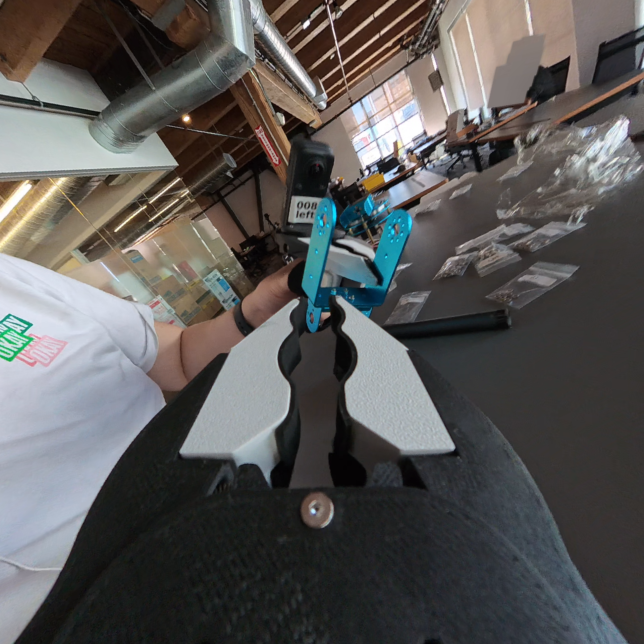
Prompt: Give me the range from the camera to the surface at (506, 437).
A: 16.2 centimeters
B: 7.5 centimeters
C: 3.5 centimeters
Response: A

Prompt: What's the distance from my viewpoint to the surface at (208, 23)?
A: 237.5 centimeters
B: 149.0 centimeters
C: 93.5 centimeters
D: 378.4 centimeters
Response: A

Prompt: Guess how far the surface at (257, 18) is from the lens.
A: 149.8 centimeters
B: 256.0 centimeters
Response: B

Prompt: The surface at (148, 553) vs the surface at (587, 396): is the first one nearer the camera?
A: Yes
B: No
Response: A

Prompt: Is the surface at (61, 186) at a shallower depth than the surface at (505, 399)?
A: No
B: Yes
Response: A

Prompt: What's the spatial distance between the surface at (148, 553) and the surface at (257, 18)?
A: 248.7 centimeters
B: 389.4 centimeters
Response: B

Prompt: How far apart are the surface at (587, 396) and the surface at (208, 23) in real space, point to point?
A: 365.6 centimeters
B: 782.0 centimeters
Response: A

